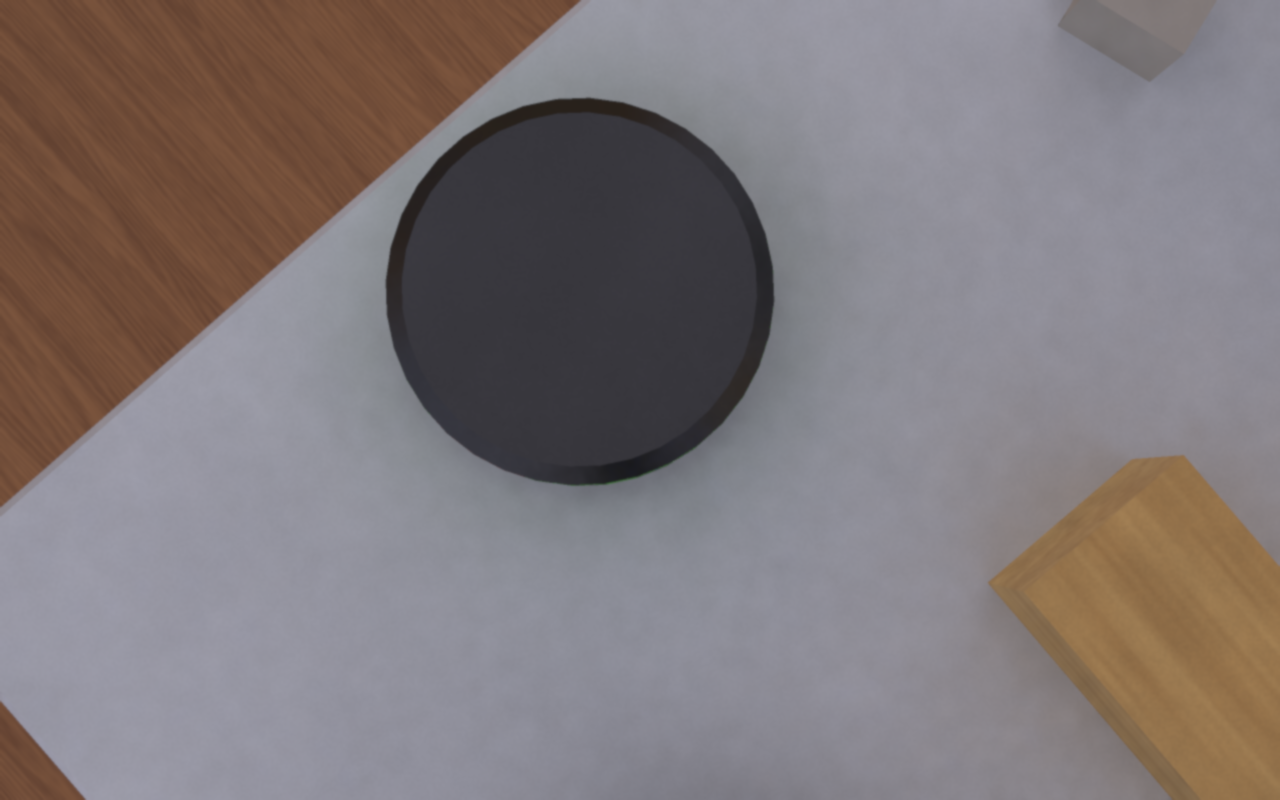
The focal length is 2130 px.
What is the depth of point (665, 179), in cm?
46.3
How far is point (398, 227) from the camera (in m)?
0.47
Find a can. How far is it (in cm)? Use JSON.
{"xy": [579, 291], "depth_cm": 46.2}
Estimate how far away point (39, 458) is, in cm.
130.0
